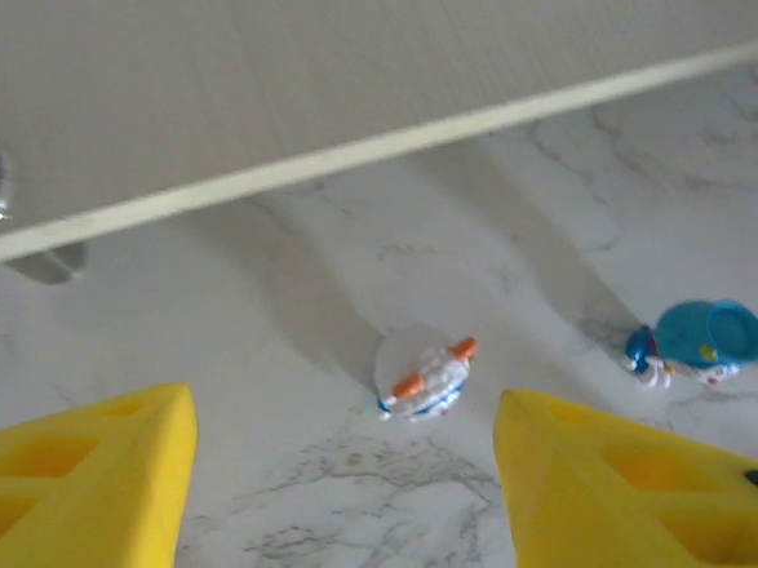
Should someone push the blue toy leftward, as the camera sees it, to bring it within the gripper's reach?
yes
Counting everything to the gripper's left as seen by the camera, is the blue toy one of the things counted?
no
